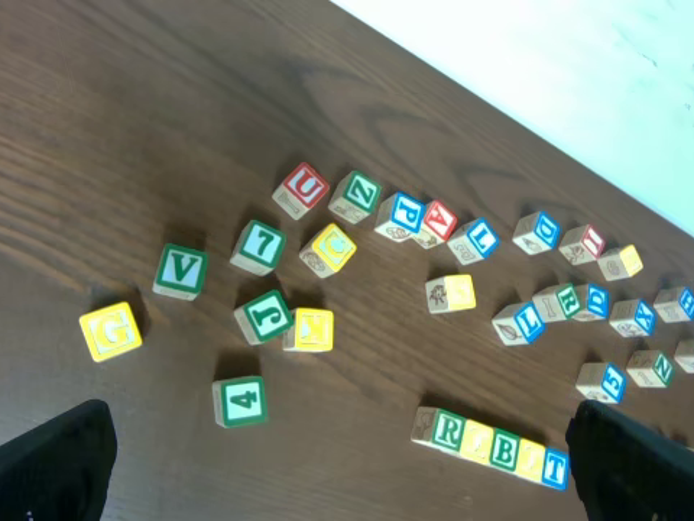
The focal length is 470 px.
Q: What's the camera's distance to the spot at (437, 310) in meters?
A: 0.428
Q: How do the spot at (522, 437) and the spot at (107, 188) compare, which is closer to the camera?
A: spot at (107, 188)
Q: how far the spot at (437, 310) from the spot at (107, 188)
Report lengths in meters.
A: 0.289
